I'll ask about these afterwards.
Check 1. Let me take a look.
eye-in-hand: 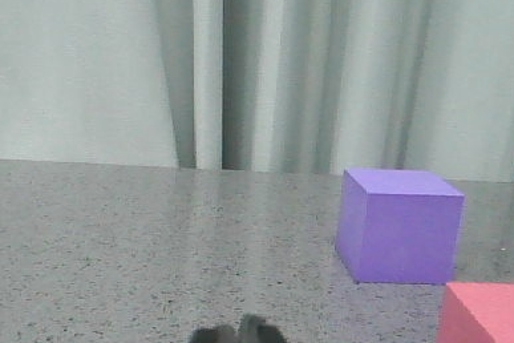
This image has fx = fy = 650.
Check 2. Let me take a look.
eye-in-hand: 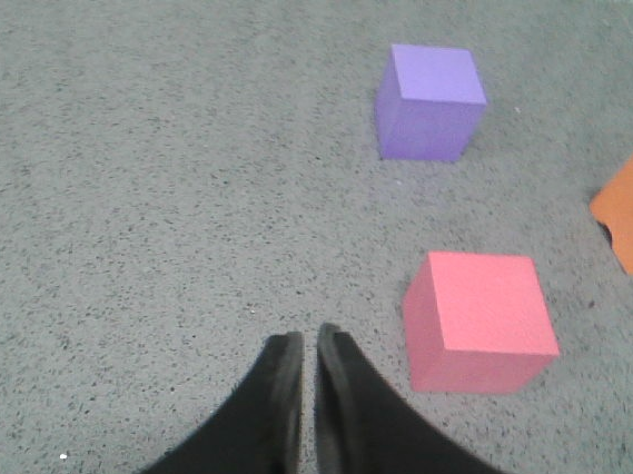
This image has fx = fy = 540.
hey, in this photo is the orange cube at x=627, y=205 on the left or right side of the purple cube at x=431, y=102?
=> right
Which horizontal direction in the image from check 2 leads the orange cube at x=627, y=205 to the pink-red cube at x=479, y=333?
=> left
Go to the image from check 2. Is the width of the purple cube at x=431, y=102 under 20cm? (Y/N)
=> Y
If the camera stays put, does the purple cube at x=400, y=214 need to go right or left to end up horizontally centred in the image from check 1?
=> left
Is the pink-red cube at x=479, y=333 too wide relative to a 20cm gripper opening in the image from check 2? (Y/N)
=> N
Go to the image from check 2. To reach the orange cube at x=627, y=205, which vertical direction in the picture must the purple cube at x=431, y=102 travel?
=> down
